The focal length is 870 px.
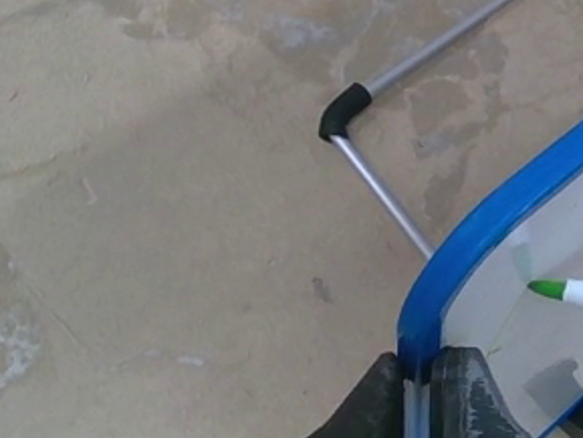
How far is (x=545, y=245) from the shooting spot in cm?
14.5

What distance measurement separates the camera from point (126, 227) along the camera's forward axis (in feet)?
1.100

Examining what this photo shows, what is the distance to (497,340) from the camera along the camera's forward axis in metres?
0.163

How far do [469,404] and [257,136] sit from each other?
0.243 meters

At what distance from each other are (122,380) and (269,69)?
13.2 cm

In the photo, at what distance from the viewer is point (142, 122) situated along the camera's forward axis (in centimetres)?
34.7

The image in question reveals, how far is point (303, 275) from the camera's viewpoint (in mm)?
335

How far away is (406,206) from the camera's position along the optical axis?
1.136ft

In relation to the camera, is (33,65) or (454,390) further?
(33,65)

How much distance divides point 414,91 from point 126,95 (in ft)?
0.371

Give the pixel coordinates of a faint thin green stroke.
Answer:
(493, 342)

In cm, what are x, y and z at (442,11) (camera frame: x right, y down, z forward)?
(6.6, -9.1, 37.3)

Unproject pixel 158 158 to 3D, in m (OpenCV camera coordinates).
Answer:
(-0.048, -0.023, 0.344)

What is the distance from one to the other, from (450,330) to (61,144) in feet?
0.780

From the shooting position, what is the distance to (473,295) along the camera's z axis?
131 mm

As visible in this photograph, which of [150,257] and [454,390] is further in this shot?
[150,257]

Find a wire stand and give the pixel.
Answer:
(460, 27)

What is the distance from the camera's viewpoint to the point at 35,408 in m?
0.315
